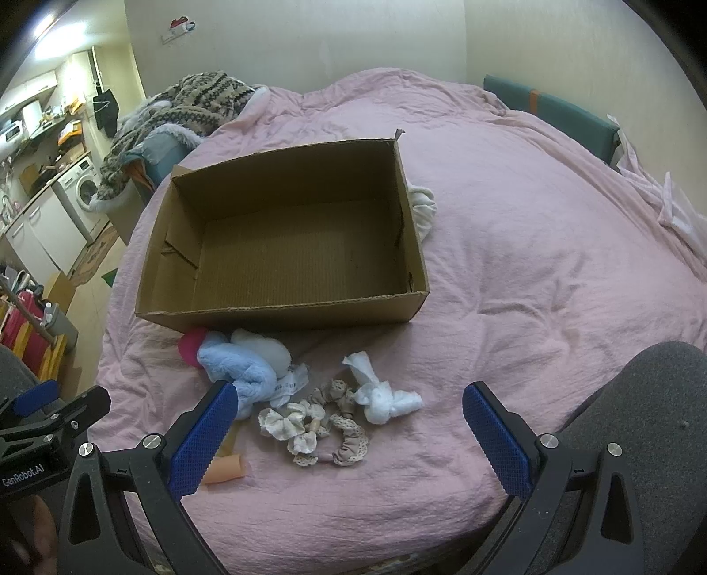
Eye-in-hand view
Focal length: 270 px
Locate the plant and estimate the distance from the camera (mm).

Not in frame

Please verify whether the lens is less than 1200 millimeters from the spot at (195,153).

Yes

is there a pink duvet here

Yes

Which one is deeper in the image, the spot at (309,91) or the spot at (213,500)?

spot at (309,91)

